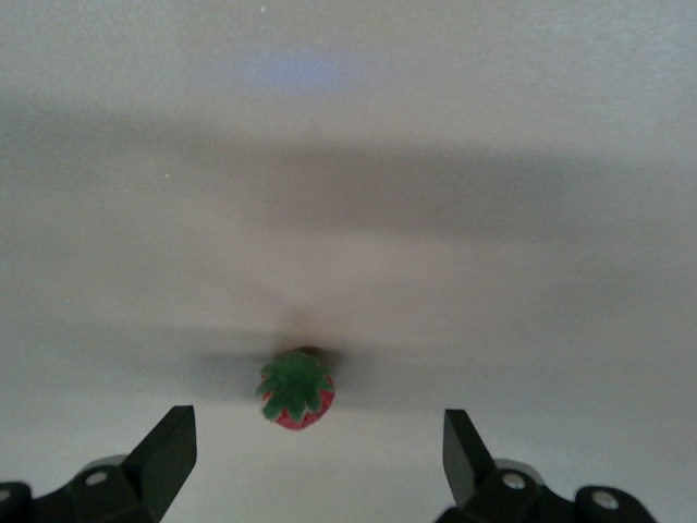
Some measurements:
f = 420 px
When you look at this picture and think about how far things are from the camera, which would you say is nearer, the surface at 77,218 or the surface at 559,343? the surface at 77,218
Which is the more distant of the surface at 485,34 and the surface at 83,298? the surface at 83,298
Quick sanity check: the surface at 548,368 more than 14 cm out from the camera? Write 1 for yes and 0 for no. 1
